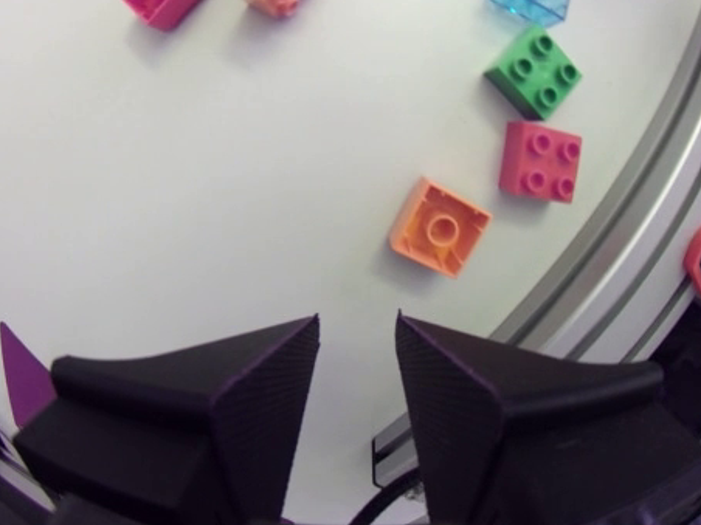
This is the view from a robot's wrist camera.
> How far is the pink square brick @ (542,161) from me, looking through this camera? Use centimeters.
About 12.8 centimeters.
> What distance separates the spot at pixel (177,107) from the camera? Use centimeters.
About 14.4 centimeters.
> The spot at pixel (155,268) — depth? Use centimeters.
About 17.5 centimeters.
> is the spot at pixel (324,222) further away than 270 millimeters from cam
Nope.
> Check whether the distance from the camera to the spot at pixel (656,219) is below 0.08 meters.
Nope.
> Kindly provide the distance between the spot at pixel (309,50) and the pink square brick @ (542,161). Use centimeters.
About 11.2 centimeters.
